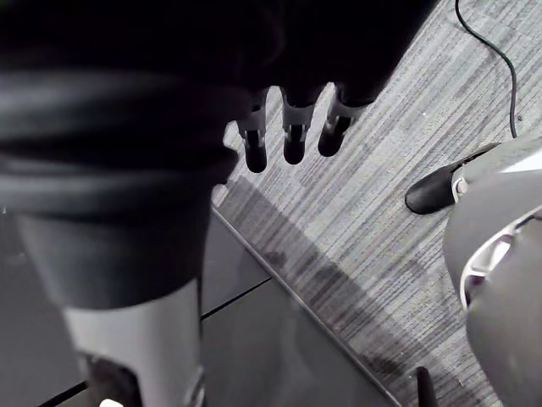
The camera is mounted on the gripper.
From the camera, the grey wood-patterned floor located at (407, 127) is more distant than the point at (238, 285) by 20 cm.
From the camera, the point at (405, 362) is more distant than the point at (246, 89) by 50 cm.
From the camera, the point at (296, 209) is more distant than the point at (438, 147) by 15 cm.
